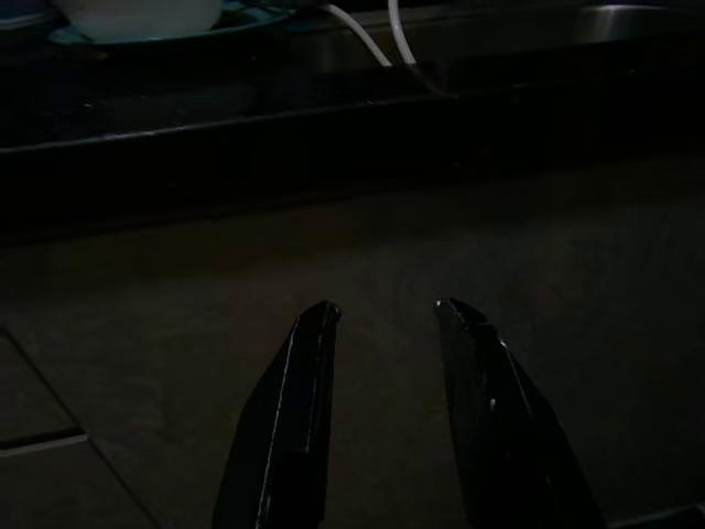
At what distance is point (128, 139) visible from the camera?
20.8 cm

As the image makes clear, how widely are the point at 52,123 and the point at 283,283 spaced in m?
0.156

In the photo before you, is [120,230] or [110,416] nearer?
[120,230]

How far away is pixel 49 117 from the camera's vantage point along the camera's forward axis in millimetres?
237

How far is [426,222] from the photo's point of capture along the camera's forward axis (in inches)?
11.77

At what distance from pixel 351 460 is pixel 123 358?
0.247 m

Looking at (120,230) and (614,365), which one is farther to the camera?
(614,365)

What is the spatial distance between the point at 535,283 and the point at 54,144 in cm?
32.4

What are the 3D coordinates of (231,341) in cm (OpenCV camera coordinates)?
(-8.9, 5.8, 33.0)

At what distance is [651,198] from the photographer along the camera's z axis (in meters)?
0.323

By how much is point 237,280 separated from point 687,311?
15.72 inches

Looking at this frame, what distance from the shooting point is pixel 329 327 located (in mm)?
95

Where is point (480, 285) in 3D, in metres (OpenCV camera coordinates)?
(0.097, 0.019, 0.343)

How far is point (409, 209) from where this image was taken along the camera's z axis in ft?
0.954

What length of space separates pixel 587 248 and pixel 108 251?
1.094ft

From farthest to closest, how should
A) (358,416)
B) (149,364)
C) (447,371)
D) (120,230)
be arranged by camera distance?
(358,416) → (149,364) → (120,230) → (447,371)

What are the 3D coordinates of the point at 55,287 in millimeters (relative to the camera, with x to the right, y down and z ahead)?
(-187, 16, 282)

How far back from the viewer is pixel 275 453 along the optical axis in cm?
6.5

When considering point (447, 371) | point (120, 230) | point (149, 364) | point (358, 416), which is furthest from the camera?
point (358, 416)

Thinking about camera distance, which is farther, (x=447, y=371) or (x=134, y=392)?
(x=134, y=392)

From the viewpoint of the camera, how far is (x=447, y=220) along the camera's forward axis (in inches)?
11.87

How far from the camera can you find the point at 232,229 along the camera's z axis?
0.910 feet

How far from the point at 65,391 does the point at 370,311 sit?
9.41 inches
